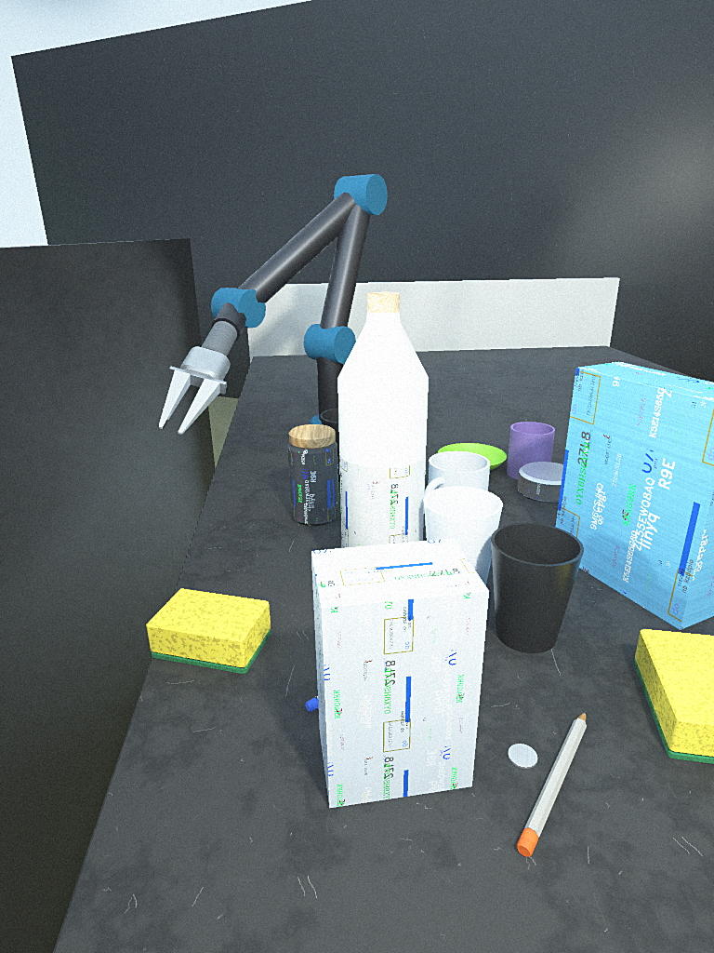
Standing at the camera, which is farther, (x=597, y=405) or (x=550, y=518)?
(x=550, y=518)

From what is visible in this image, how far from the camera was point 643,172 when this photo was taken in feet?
10.263

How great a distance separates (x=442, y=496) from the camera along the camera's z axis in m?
0.621

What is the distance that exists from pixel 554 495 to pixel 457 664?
0.523 metres

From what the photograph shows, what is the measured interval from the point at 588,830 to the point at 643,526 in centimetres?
30.8

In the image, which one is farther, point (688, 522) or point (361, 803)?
point (688, 522)

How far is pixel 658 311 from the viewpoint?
3.324 metres

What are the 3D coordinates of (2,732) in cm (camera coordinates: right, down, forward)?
(-35.2, 25.4, 58.7)

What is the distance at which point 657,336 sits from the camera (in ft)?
11.056

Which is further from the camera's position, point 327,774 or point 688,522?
point 688,522

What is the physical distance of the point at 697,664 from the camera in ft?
1.566

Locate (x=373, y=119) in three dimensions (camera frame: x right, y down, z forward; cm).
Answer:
(9.9, -216.8, 359.4)

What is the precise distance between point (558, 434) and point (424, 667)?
866mm

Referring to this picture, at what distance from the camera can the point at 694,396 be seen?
1.710 feet

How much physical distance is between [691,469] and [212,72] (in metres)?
4.474

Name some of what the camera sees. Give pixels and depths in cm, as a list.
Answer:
- coin (522, 756): 44.0 cm
- sponge (210, 630): 52.6 cm

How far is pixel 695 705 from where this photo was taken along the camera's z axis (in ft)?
1.429

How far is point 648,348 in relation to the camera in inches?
134.29
